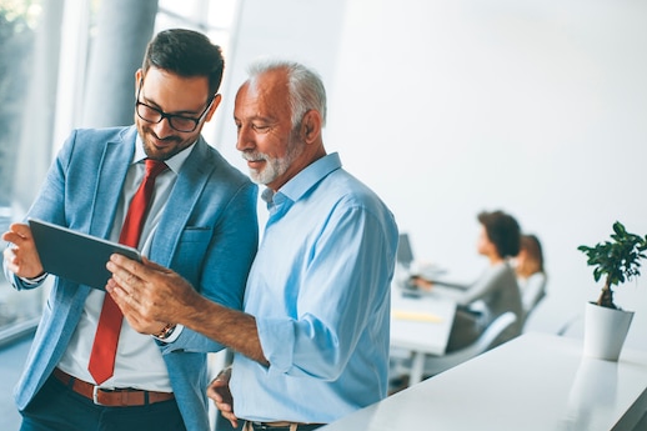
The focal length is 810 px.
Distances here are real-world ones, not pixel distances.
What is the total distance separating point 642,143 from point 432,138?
81.6 inches

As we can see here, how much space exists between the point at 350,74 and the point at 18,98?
378 centimetres

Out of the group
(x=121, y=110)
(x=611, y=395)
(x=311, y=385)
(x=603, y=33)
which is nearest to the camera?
(x=311, y=385)

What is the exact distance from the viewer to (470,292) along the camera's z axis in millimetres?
5747

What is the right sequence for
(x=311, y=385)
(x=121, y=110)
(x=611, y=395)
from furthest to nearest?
(x=121, y=110) > (x=611, y=395) > (x=311, y=385)

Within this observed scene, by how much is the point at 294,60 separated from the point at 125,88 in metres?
2.59

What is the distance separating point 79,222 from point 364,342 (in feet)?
2.50

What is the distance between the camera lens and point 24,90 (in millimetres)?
6311

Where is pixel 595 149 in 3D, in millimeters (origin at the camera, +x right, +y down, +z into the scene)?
(2659, -648, 7929)

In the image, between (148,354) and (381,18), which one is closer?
(148,354)

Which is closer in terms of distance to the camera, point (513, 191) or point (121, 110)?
point (121, 110)

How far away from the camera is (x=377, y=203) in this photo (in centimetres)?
186

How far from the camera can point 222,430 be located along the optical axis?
14.5 ft

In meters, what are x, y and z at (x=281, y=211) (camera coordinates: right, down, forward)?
(-0.11, -0.01, 2.05)

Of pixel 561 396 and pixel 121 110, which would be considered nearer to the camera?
pixel 561 396

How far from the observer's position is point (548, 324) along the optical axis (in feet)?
26.7

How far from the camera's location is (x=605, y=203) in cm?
789

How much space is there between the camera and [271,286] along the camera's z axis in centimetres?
193

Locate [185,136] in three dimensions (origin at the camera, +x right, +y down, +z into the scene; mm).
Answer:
(-334, -191, 1956)

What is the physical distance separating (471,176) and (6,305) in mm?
4666

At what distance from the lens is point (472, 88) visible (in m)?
8.45

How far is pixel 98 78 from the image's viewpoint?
4435 millimetres

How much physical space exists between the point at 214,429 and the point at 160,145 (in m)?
2.81
